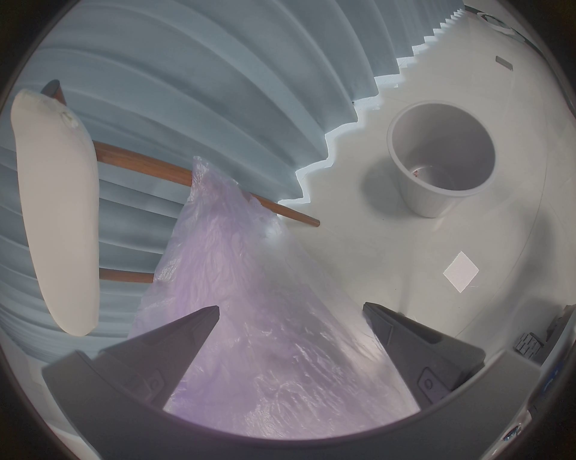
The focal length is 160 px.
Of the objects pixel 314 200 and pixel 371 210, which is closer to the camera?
pixel 371 210

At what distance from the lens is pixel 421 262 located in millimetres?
345

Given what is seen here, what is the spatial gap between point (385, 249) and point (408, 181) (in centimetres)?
24.4

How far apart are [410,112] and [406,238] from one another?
12.95 inches

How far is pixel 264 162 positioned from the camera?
1.513ft

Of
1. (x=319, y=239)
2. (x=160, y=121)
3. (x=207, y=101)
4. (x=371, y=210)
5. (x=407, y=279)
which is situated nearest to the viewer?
(x=160, y=121)

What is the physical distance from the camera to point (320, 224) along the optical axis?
0.57 m

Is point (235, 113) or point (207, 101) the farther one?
point (235, 113)

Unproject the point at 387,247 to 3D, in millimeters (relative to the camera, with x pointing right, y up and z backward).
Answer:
(297, -52, -415)

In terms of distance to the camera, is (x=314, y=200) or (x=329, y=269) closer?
(x=329, y=269)

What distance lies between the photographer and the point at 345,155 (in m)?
0.56

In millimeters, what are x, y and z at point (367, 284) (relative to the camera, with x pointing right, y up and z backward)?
(244, -165, -429)

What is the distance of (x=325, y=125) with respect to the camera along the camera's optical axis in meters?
0.56

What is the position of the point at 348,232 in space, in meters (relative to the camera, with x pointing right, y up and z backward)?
(0.205, -0.006, -0.503)

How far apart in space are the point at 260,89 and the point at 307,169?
397 millimetres

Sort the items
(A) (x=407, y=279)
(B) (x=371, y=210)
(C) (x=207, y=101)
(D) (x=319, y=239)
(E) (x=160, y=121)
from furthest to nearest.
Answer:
(D) (x=319, y=239), (B) (x=371, y=210), (A) (x=407, y=279), (C) (x=207, y=101), (E) (x=160, y=121)

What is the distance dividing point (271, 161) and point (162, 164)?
0.38 meters

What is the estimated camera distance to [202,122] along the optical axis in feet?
0.98

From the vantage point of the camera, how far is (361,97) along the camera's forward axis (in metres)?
0.49

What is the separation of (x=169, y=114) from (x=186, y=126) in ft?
0.16

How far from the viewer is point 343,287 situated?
1.543 feet

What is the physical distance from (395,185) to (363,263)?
0.901 feet

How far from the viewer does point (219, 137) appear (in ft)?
1.10
